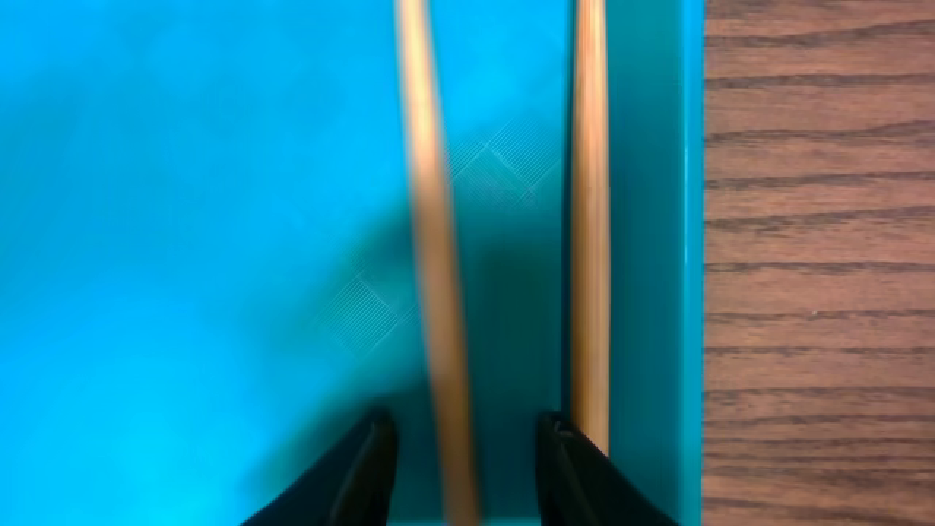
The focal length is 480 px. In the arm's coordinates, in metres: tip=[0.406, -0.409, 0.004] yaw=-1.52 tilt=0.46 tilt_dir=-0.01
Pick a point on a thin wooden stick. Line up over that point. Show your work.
Thin wooden stick: pixel (433, 227)
Spot straight below the gripper: (463, 427)
Error right in the picture ≈ -0.007 m
Error up in the picture ≈ 0.041 m
Picture right, in the arm's axes = (cos(yaw), sin(yaw)) = (cos(-1.52), sin(-1.52)) = (0.051, -0.999)
Picture up, in the arm's axes = (-sin(yaw), cos(yaw)) = (0.999, 0.051)
Move = error right × picture right + error up × picture up = -0.007 × (0.051, -0.999) + 0.041 × (0.999, 0.051) = (0.041, 0.009) m
Target = tip + move = (0.406, -0.409) + (0.041, 0.009) = (0.447, -0.400) m
Distance to move = √(0.041² + 0.009²) = 0.042 m
Lined up already (within 0.02 m)? 0.042 ≥ 0.02, so no
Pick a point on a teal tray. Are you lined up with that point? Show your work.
Teal tray: pixel (209, 313)
Spot straight below the gripper: (463, 427)
Error right in the picture ≈ -0.054 m
Error up in the picture ≈ 0.023 m
Picture right, in the arm's axes = (cos(yaw), sin(yaw)) = (cos(-1.52), sin(-1.52)) = (0.051, -0.999)
Picture up, in the arm's axes = (-sin(yaw), cos(yaw)) = (0.999, 0.051)
Move = error right × picture right + error up × picture up = -0.054 × (0.051, -0.999) + 0.023 × (0.999, 0.051) = (0.020, 0.055) m
Target = tip + move = (0.406, -0.409) + (0.020, 0.055) = (0.426, -0.354) m
Distance to move = √(0.020² + 0.055²) = 0.059 m
Lined up (within 0.02 m)? 0.059 ≥ 0.02, so no
